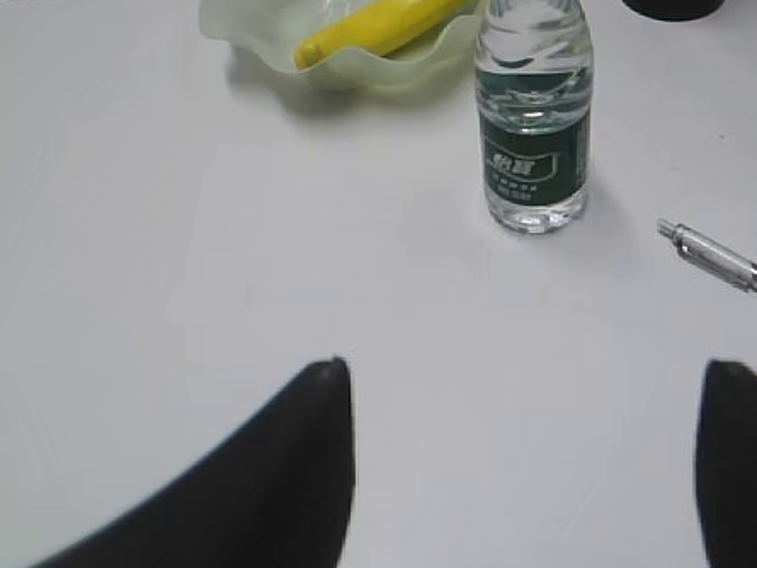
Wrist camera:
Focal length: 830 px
Ignoring sideways offset, the silver pen near <694, 247> is ahead of the fingertips along the approach axis by 0.299m.
The bottle near <535, 56> lies at roughly 0.373m from the camera.
The off-center distance of the bottle near <535, 56> from the gripper centerline is 0.010m to the right.
The horizontal offset in the image from the tool tip to the silver pen near <694, 247> is 0.096m to the right.
